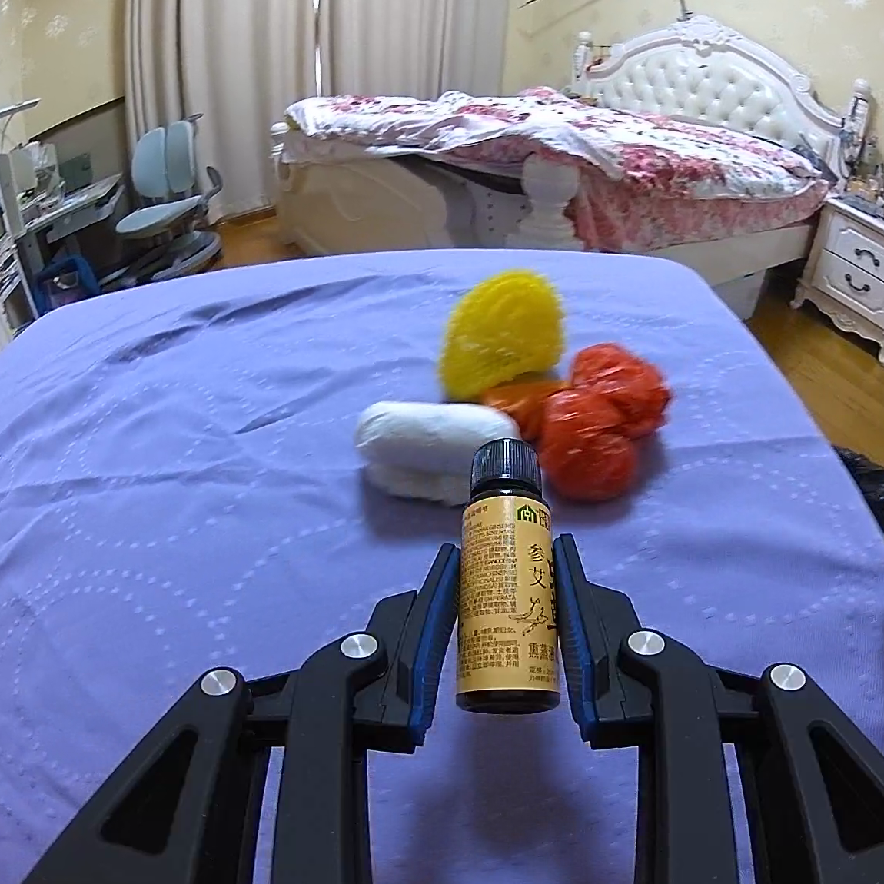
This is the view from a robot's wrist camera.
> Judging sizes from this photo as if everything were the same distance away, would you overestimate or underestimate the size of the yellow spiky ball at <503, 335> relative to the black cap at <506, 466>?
underestimate
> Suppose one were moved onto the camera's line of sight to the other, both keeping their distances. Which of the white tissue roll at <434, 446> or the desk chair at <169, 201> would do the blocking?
the white tissue roll
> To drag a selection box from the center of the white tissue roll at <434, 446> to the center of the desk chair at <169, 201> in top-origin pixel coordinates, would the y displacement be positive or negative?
negative
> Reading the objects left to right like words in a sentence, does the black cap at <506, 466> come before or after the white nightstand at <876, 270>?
before
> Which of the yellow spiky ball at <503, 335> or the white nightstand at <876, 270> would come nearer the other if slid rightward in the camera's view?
the yellow spiky ball
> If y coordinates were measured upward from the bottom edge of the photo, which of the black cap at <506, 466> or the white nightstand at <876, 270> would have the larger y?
the white nightstand
